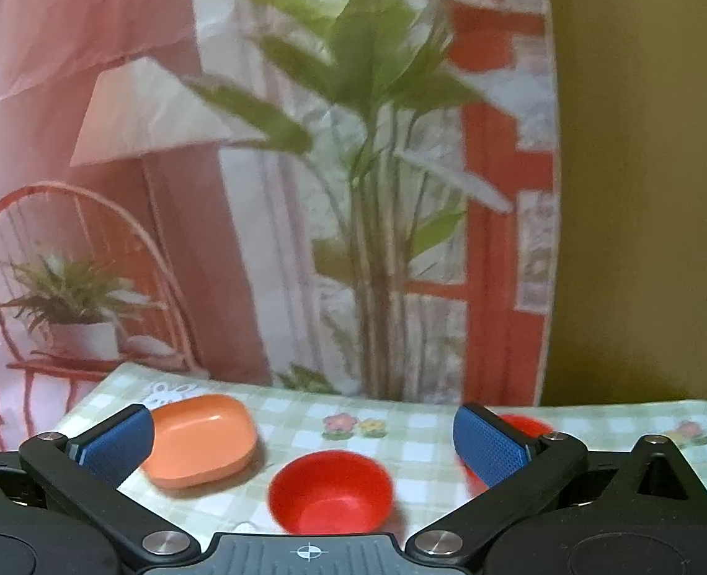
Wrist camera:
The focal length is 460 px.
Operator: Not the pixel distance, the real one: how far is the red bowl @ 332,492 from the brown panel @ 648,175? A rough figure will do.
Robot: roughly 0.51 meters
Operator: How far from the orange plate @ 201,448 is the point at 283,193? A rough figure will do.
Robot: roughly 0.32 meters
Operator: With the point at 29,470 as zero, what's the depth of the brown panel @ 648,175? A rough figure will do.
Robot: roughly 0.40 meters
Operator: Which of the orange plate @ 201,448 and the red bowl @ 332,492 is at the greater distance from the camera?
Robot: the orange plate
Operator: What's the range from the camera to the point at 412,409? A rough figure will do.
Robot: roughly 0.59 meters
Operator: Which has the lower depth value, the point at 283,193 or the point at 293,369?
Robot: the point at 283,193
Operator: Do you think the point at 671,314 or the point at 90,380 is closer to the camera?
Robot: the point at 671,314
